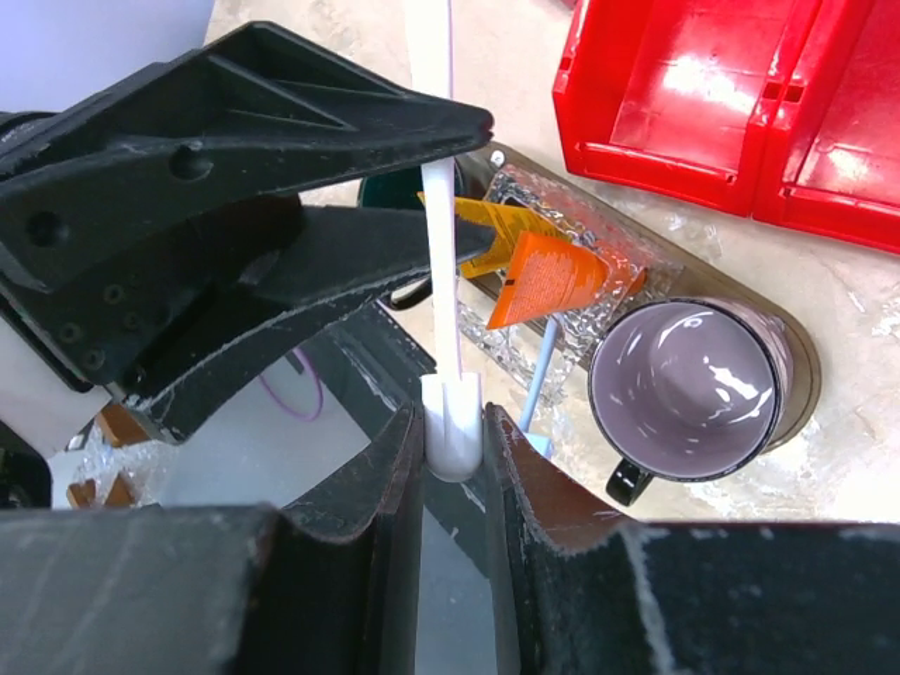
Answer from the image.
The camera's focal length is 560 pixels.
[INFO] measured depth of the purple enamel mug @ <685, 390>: 34cm
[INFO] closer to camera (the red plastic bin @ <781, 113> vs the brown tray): the red plastic bin
